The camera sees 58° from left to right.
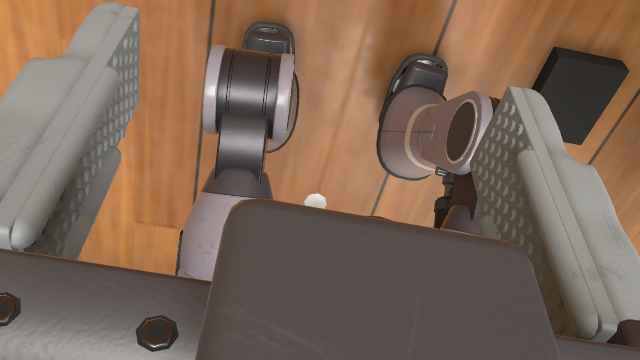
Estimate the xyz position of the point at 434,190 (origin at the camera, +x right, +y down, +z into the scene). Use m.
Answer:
(0.263, 0.024, 1.336)

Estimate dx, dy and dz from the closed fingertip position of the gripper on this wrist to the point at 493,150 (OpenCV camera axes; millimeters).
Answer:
(46, 16, -2)

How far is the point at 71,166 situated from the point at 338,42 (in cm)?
102.5

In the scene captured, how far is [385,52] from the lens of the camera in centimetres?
110.2

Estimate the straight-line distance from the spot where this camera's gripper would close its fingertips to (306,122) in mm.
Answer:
1064

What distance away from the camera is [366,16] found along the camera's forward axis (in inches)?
41.50

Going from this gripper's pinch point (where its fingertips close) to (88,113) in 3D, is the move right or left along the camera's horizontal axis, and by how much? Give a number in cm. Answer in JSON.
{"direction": "left", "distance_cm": 4.4}

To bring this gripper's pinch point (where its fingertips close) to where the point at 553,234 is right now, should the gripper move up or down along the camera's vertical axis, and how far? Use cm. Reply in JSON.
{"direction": "down", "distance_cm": 3.4}

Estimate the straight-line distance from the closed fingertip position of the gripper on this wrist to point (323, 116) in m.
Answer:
1.05

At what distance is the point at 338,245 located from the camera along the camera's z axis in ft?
0.18

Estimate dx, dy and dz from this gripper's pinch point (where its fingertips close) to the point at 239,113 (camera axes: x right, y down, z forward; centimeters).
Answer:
(-9.4, -5.4, 52.1)

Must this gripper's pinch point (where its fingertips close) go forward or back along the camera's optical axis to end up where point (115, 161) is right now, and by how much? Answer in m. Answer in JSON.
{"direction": "back", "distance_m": 0.022}

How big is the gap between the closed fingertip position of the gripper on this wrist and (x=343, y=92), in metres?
1.02

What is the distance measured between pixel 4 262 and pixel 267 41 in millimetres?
1005

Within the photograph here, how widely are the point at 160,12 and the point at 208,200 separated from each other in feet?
1.75

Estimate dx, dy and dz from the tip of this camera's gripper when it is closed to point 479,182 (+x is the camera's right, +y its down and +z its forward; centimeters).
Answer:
(4.4, 2.4, 0.2)

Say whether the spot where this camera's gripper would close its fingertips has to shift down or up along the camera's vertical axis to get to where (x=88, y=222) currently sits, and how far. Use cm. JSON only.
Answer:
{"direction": "down", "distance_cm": 3.2}

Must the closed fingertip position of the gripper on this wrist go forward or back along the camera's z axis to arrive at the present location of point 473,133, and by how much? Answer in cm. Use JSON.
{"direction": "forward", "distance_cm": 55.5}

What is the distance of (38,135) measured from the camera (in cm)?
10.1

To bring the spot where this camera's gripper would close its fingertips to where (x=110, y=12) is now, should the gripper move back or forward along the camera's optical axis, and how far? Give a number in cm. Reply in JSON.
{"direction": "back", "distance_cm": 2.1}
